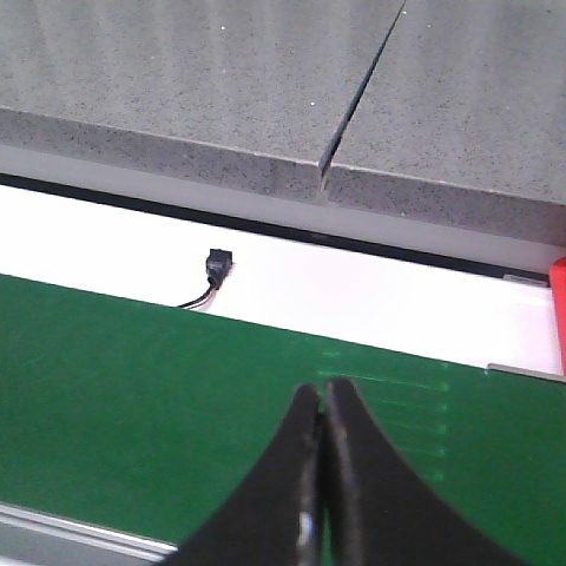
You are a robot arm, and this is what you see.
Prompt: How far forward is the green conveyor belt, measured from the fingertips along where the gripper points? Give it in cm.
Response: Approx. 18.1 cm.

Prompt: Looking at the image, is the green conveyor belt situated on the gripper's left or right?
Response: For the green conveyor belt, it's left.

